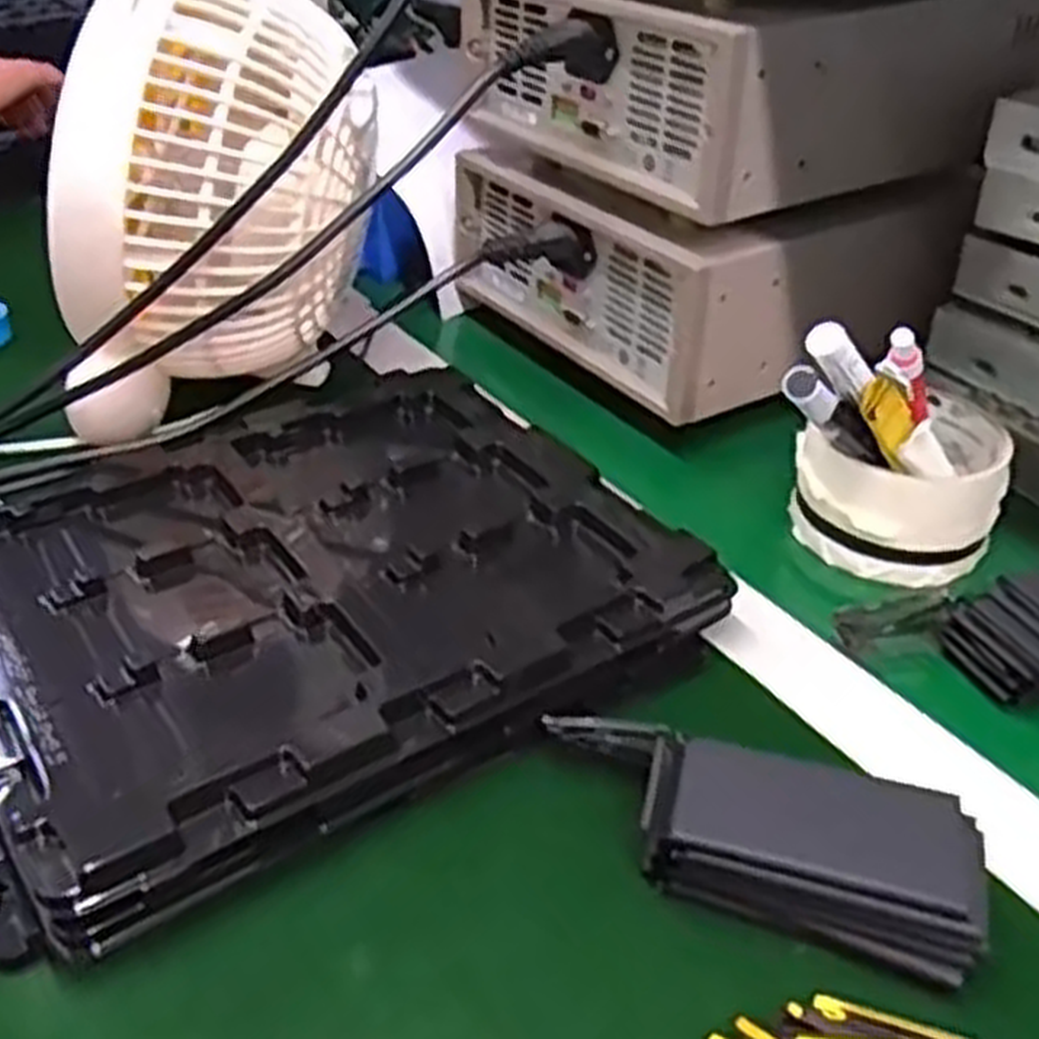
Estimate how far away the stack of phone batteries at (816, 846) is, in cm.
35.4
